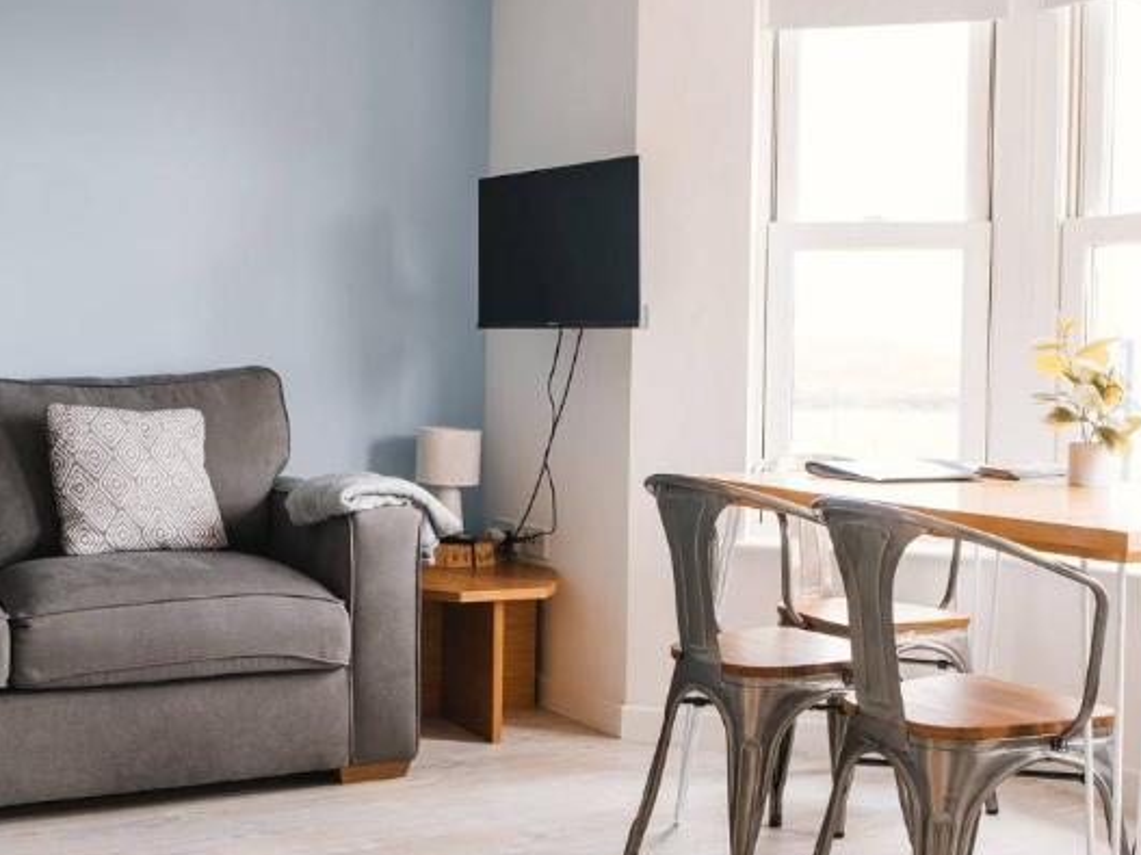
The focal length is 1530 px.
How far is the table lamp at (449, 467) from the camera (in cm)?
463.3
